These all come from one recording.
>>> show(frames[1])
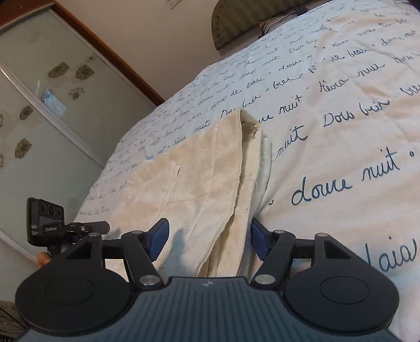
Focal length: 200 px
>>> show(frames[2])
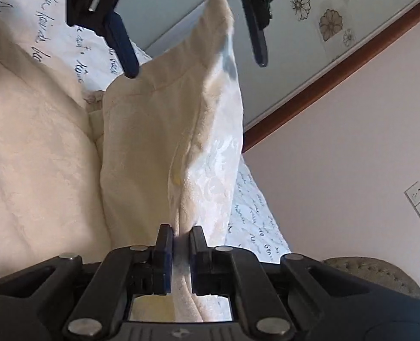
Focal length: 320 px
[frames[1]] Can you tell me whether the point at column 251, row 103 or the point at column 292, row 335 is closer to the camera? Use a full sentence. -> In the depth comparison of the point at column 251, row 103 and the point at column 292, row 335, the closer one is the point at column 292, row 335.
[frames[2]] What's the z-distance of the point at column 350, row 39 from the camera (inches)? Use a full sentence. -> The image puts the point at column 350, row 39 at a depth of 54.5 inches.
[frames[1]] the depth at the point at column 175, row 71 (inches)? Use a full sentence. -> The distance from the camera to the point at column 175, row 71 is 57.1 inches.
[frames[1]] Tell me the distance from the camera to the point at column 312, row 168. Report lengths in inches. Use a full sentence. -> The z-distance from the camera to the point at column 312, row 168 is 5.9 inches.
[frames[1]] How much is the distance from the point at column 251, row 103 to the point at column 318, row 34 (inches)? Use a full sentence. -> The point at column 251, row 103 and the point at column 318, row 34 are 9.4 inches apart.
